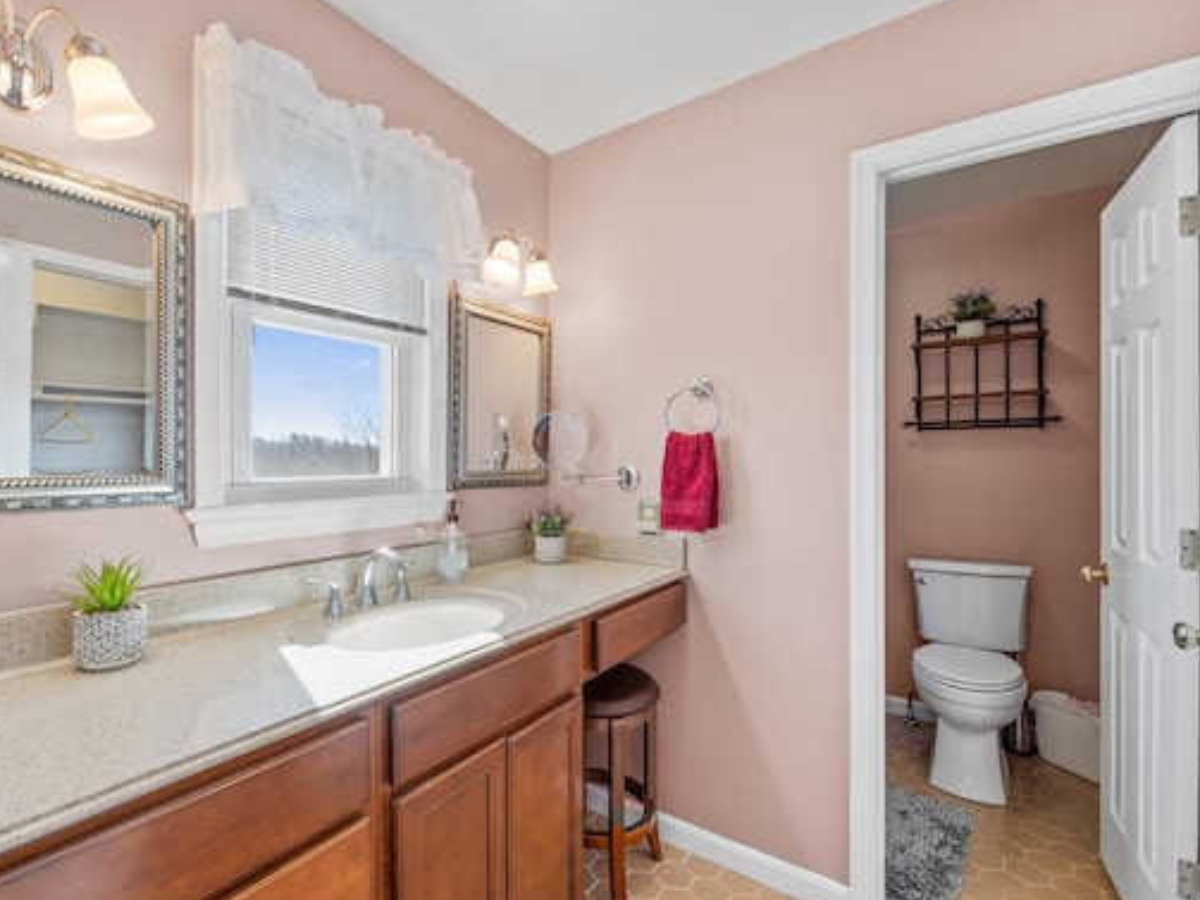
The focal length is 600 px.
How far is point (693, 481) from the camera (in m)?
1.881
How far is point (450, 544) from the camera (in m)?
1.835
